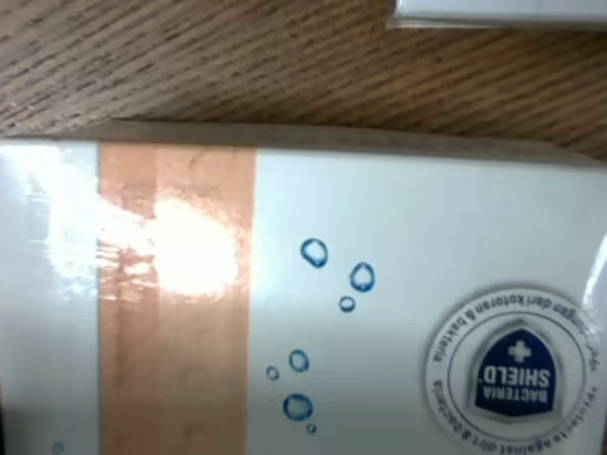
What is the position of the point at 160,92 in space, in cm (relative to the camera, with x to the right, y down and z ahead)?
(-2.5, -2.4, 10.5)

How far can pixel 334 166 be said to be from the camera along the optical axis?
7.0 cm

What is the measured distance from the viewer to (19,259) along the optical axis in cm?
7.5

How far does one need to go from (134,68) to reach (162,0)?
1.3 centimetres

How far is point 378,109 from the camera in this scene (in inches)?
4.03

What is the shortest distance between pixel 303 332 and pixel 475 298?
0.070 ft

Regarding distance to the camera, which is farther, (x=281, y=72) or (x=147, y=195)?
(x=281, y=72)

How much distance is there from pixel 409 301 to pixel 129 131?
46 millimetres

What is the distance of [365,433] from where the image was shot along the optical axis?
0.247 feet

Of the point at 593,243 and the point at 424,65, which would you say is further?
the point at 424,65

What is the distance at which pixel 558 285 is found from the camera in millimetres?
69

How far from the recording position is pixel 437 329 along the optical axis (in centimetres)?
7.2

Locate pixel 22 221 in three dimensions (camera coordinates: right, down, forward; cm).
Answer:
(-3.4, -0.1, 7.4)

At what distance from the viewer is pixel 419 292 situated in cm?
7.1

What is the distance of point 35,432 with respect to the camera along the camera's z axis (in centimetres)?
8.0

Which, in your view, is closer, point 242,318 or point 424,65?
point 242,318

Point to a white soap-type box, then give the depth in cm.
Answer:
(320,325), 7.3 cm

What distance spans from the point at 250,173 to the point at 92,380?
0.033 metres
